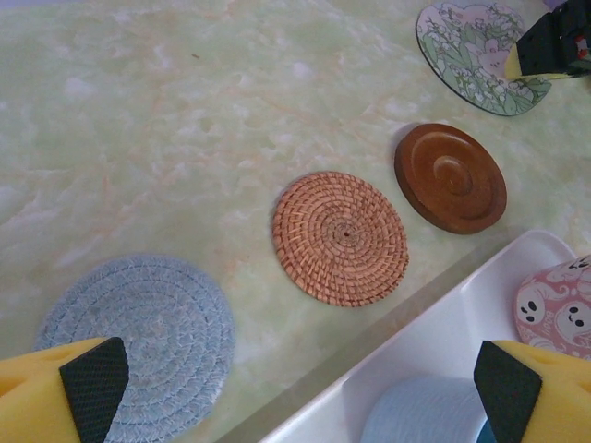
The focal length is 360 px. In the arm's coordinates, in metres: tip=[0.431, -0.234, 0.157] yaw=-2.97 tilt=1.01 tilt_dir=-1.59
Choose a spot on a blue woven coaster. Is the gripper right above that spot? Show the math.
Blue woven coaster: at (169, 313)
Going straight down, the gripper lands at: (234, 372)
Gap right in the picture ≈ -0.041 m
Gap up in the picture ≈ 0.031 m
Picture right, in the arm's axes = (cos(yaw), sin(yaw)) = (cos(-2.97), sin(-2.97)) = (-0.985, -0.171)
Picture up, in the arm's axes = (-sin(yaw), cos(yaw)) = (0.171, -0.985)
Move = gap right × picture right + gap up × picture up = -0.041 × (-0.985, -0.171) + 0.031 × (0.171, -0.985) = (0.046, -0.024) m
New position = tip + move = (0.431, -0.234) + (0.046, -0.024) = (0.477, -0.258) m
Length of the move = √(0.046² + (-0.024)²) = 0.052 m
Lined up (within 0.02 m)? 0.052 ≥ 0.02, so no
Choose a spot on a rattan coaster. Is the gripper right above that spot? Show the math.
Rattan coaster: at (339, 239)
Going straight down, the gripper lands at: (234, 372)
Gap right in the picture ≈ 0.069 m
Gap up in the picture ≈ 0.094 m
Picture right, in the arm's axes = (cos(yaw), sin(yaw)) = (cos(-2.97), sin(-2.97)) = (-0.985, -0.171)
Picture up, in the arm's axes = (-sin(yaw), cos(yaw)) = (0.171, -0.985)
Move = gap right × picture right + gap up × picture up = 0.069 × (-0.985, -0.171) + 0.094 × (0.171, -0.985) = (-0.052, -0.104) m
New position = tip + move = (0.431, -0.234) + (-0.052, -0.104) = (0.379, -0.338) m
Length of the move = √((-0.052)² + (-0.104)²) = 0.116 m
Lined up (within 0.02 m)? 0.116 ≥ 0.02, so no
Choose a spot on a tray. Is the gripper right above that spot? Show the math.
Tray: at (440, 343)
Going straight down, the gripper lands at: (234, 372)
Gap right in the picture ≈ 0.144 m
Gap up in the picture ≈ 0.024 m
Picture right, in the arm's axes = (cos(yaw), sin(yaw)) = (cos(-2.97), sin(-2.97)) = (-0.985, -0.171)
Picture up, in the arm's axes = (-sin(yaw), cos(yaw)) = (0.171, -0.985)
Move = gap right × picture right + gap up × picture up = 0.144 × (-0.985, -0.171) + 0.024 × (0.171, -0.985) = (-0.138, -0.048) m
New position = tip + move = (0.431, -0.234) + (-0.138, -0.048) = (0.293, -0.282) m
Length of the move = √((-0.138)² + (-0.048)²) = 0.146 m
Lined up (within 0.02 m)? 0.146 ≥ 0.02, so no
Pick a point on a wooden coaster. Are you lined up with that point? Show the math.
Wooden coaster: at (448, 175)
Going straight down, the gripper lands at: (234, 372)
Gap right in the picture ≈ 0.175 m
Gap up in the picture ≈ 0.169 m
Picture right, in the arm's axes = (cos(yaw), sin(yaw)) = (cos(-2.97), sin(-2.97)) = (-0.985, -0.171)
Picture up, in the arm's axes = (-sin(yaw), cos(yaw)) = (0.171, -0.985)
Move = gap right × picture right + gap up × picture up = 0.175 × (-0.985, -0.171) + 0.169 × (0.171, -0.985) = (-0.143, -0.196) m
New position = tip + move = (0.431, -0.234) + (-0.143, -0.196) = (0.288, -0.430) m
Length of the move = √((-0.143)² + (-0.196)²) = 0.243 m
Lined up (within 0.02 m)? 0.243 ≥ 0.02, so no
